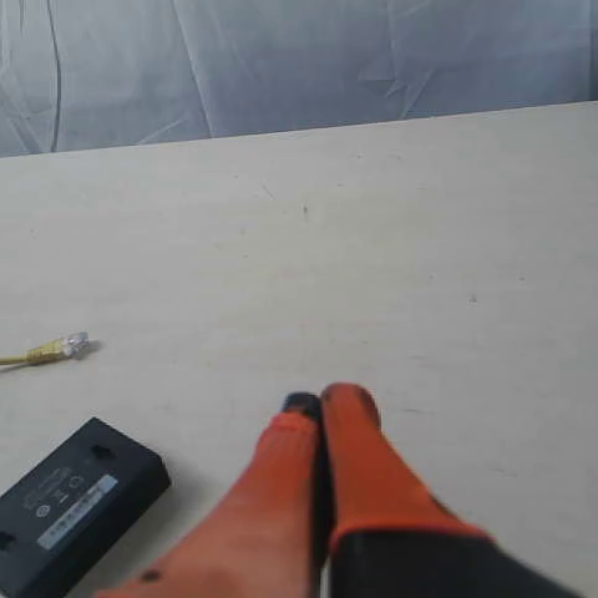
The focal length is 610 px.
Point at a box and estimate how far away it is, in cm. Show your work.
Position in the image: (57, 503)
Edges: (28, 473), (106, 551)
Size in pixels = √((106 − 28)² + (551 − 473)²) = 110 px
Actual size ≈ 5.5 cm
Distance from the camera = focal length × actual size ÷ size in pixels = 610 × 5.5 ÷ 110 = 30.5 cm
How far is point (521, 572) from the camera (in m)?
0.064
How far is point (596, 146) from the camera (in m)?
0.575
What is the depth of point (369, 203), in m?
0.531
